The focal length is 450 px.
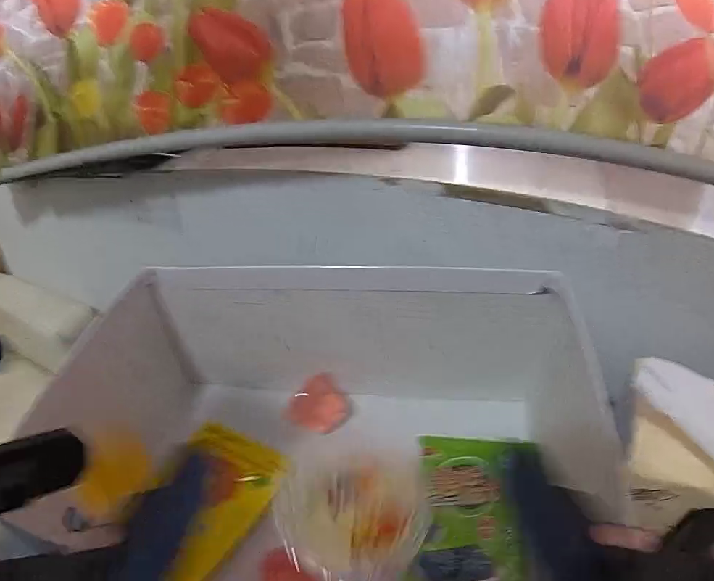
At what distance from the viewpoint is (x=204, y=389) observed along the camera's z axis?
14.23 inches

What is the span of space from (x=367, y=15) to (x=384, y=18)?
12 millimetres

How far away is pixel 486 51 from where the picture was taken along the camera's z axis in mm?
275

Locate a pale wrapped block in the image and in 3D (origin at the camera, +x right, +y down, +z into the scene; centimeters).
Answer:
(710,467), at (18.9, 8.9, 16.8)

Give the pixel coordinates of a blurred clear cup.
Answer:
[354,525]

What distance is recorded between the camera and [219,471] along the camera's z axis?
27.6 centimetres

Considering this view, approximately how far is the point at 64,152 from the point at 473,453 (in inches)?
21.40

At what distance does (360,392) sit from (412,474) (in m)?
0.083

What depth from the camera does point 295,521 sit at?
0.814 feet

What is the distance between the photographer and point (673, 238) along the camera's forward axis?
290 mm

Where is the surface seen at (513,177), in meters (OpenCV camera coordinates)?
(0.135, -0.100, 0.362)

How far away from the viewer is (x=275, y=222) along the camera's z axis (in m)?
0.448

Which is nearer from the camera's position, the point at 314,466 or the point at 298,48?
the point at 314,466

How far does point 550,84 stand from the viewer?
0.273m

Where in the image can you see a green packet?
[470,540]

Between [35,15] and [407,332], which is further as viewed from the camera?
[35,15]

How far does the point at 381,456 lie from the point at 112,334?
0.202 metres

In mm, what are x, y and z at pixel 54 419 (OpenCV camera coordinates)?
(-172, 70, 204)

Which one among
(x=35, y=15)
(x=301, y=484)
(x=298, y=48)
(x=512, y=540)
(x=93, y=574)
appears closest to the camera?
(x=93, y=574)

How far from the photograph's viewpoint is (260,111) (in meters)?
0.355

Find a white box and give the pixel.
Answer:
(362, 300)
